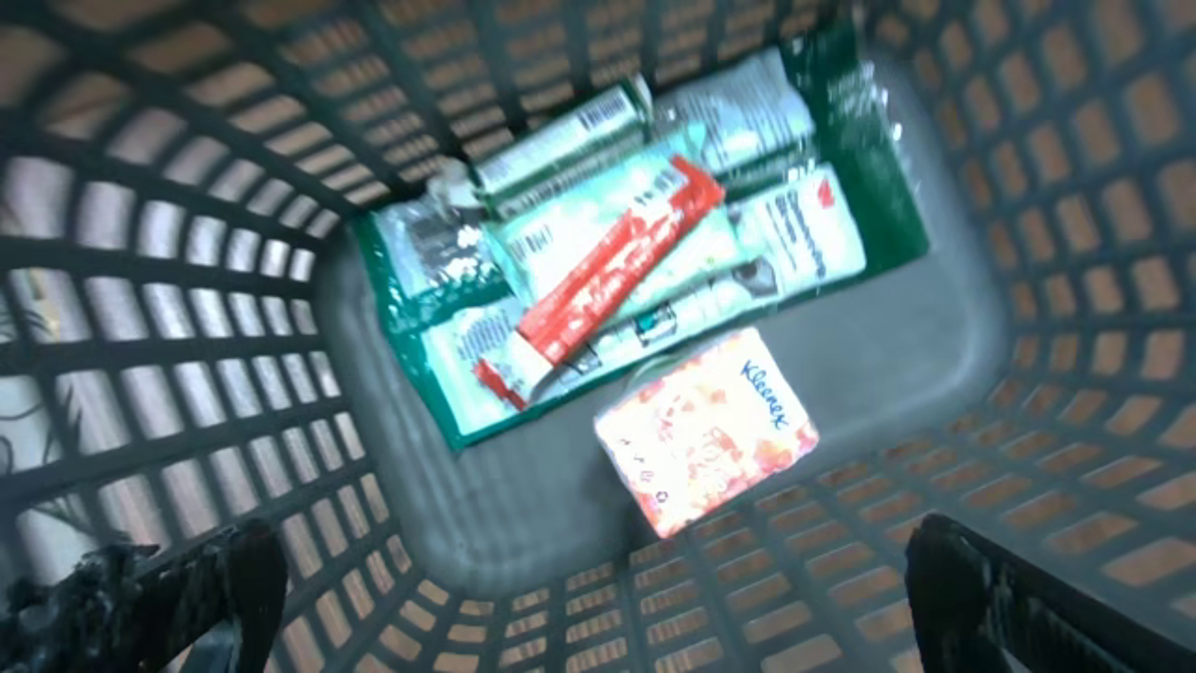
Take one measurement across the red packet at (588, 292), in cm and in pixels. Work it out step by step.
True size ≈ 15.0 cm
Endpoints: (495, 391), (703, 172)
Apparent size = √((703 − 495)² + (391 − 172)²) = 302 px
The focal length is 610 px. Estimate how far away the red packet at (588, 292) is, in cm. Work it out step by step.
Depth = focal length × true size / apparent size = 610 × 15.0 / 302 = 30.3 cm
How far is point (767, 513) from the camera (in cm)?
31.0
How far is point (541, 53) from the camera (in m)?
0.26
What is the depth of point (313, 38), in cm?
20.4
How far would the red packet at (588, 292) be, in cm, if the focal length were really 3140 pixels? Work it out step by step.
Depth = focal length × true size / apparent size = 3140 × 15.0 / 302 = 156.0 cm
